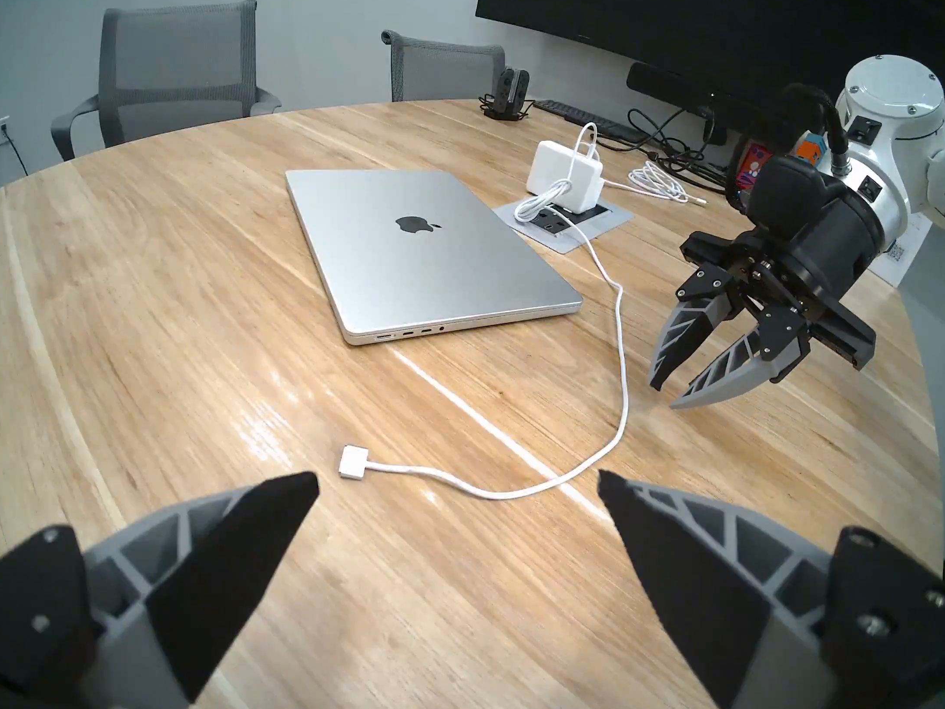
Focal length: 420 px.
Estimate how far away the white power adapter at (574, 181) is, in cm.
59.0
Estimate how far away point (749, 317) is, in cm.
47.1
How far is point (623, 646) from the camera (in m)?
0.19
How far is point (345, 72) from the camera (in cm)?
173.2
